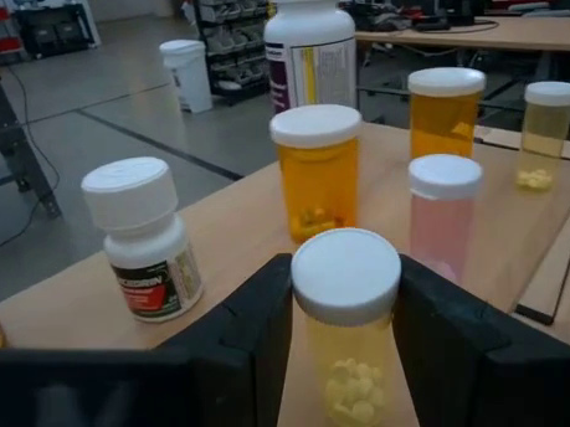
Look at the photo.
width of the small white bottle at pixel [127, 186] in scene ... 1.3in
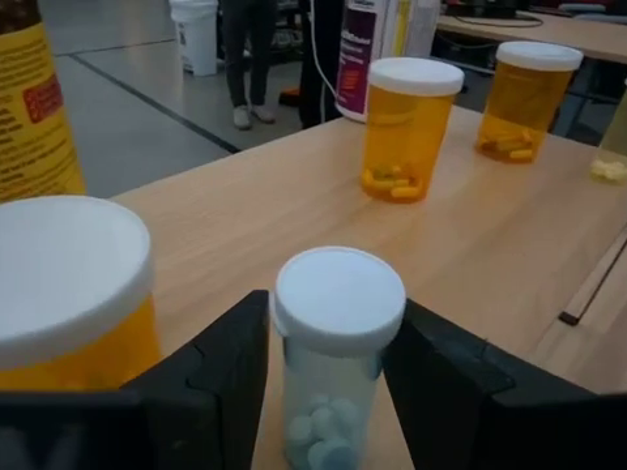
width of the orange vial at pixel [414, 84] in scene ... 1.5in
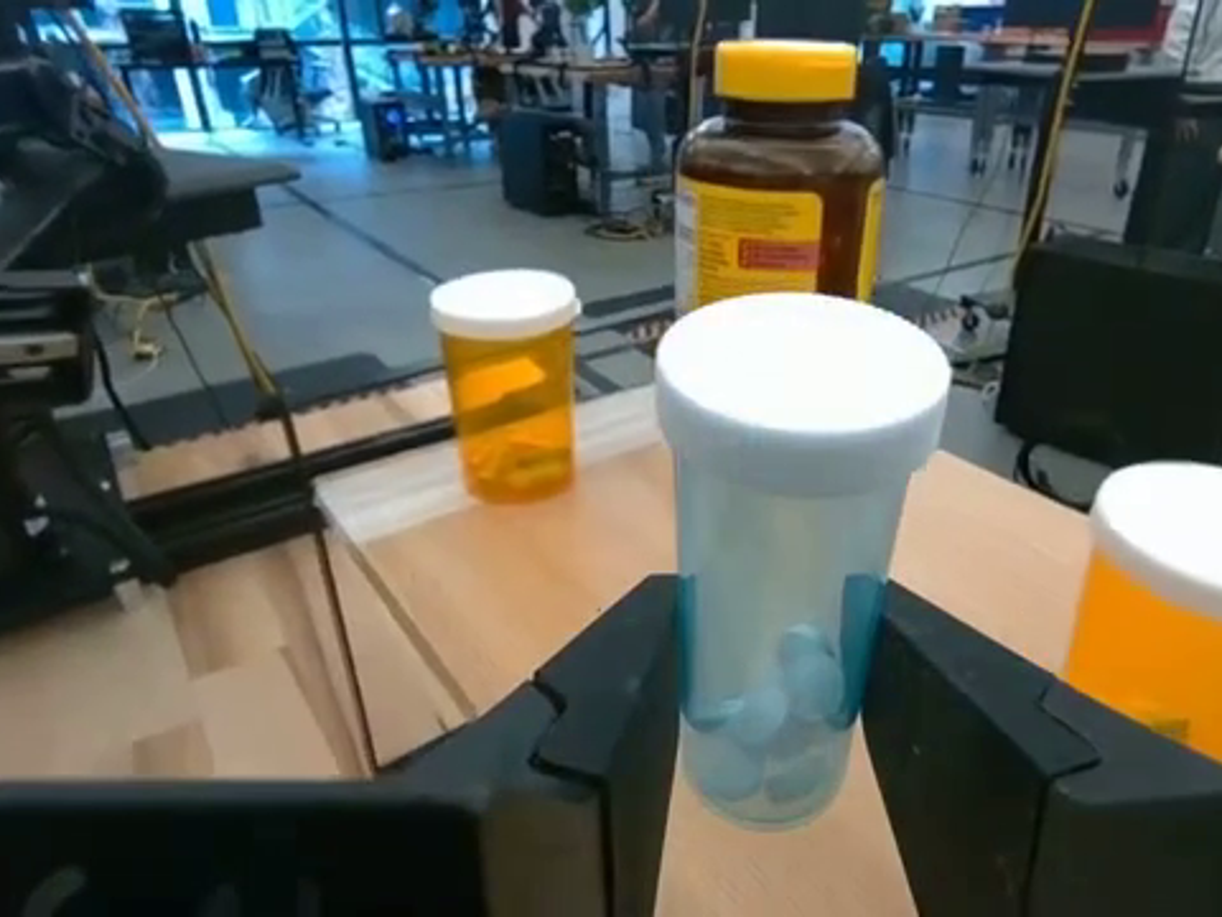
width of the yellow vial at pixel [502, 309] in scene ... 1.5in
